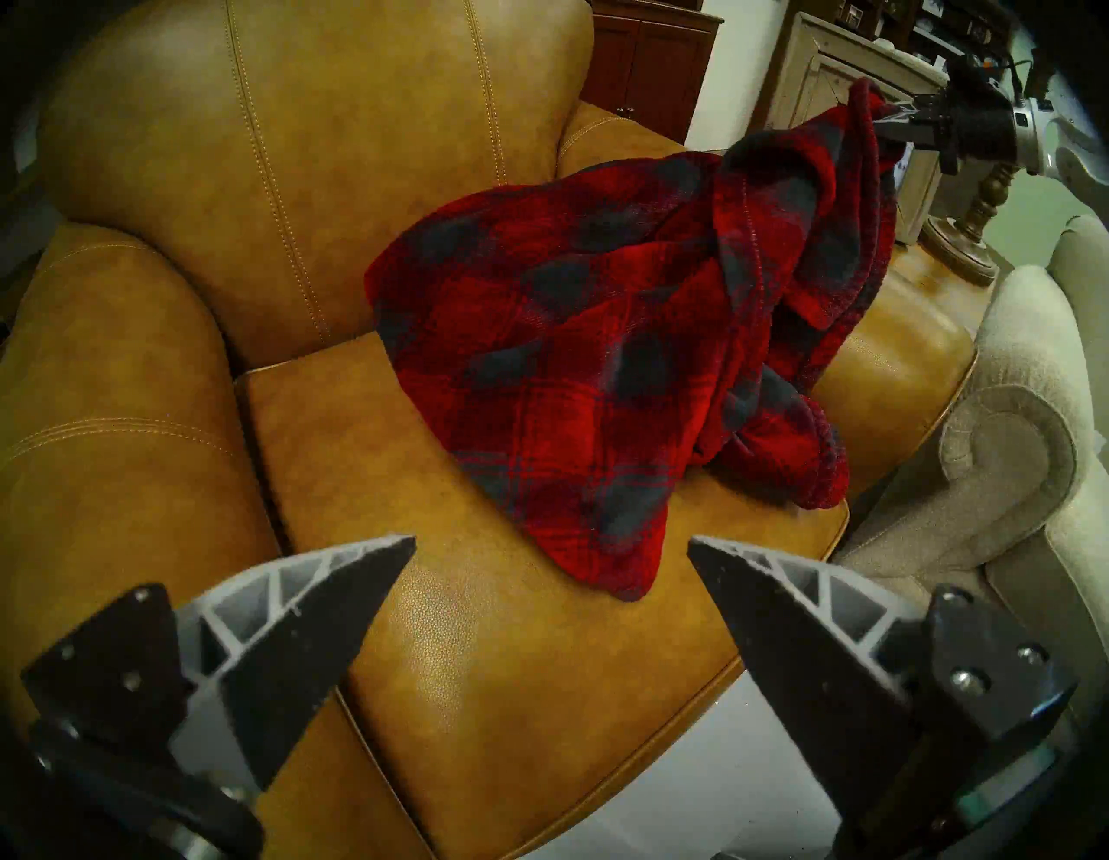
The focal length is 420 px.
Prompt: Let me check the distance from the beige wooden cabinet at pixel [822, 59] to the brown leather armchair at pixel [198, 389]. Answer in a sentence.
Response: From the beige wooden cabinet at pixel [822, 59] to the brown leather armchair at pixel [198, 389] it is 97.1 cm.

